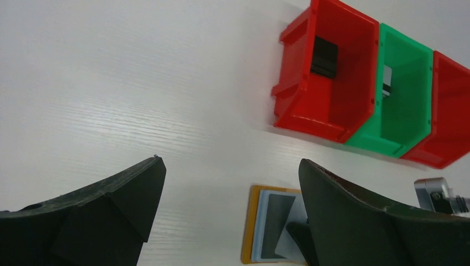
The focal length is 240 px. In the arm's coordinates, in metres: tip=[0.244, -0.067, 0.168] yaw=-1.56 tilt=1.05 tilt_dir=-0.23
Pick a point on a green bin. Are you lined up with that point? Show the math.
Green bin: pixel (396, 128)
Spot straight below the gripper: (187, 162)
Gap right in the image ~ 0.342 m
Gap up in the image ~ 0.056 m
Image right, in the arm's axes = (cos(yaw), sin(yaw)) = (cos(-1.56), sin(-1.56)) = (0.011, -1.000)
Image up, in the arm's axes = (-sin(yaw), cos(yaw)) = (1.000, 0.011)
Move = gap right * image right + gap up * image up = 0.342 * (0.011, -1.000) + 0.056 * (1.000, 0.011) = (0.060, -0.341) m
New position = tip + move = (0.244, -0.067) + (0.060, -0.341) = (0.304, -0.408) m
Length of the move = sqrt(0.060**2 + (-0.341)**2) = 0.346 m
Lined up (within 0.02 m)? 0.346 >= 0.02, so no
